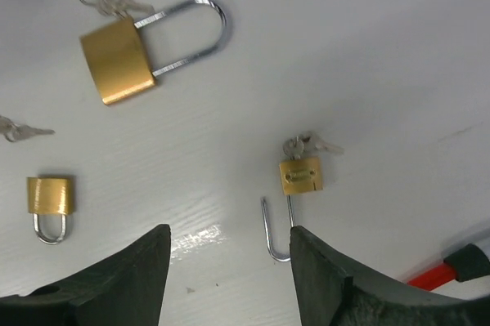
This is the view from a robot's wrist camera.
Query: Which side would I find the padlock near column 114, row 51 on relative to my fingers, left or right? Answer in a sentence.
Result: Measured against the claw, the padlock near column 114, row 51 lies left.
Query: remaining gripper advance to the padlock near column 114, row 51? Answer in a sentence.
Result: Only counting the approach direction, the padlock near column 114, row 51 is forward of the fingertip plane by 15.7 centimetres.
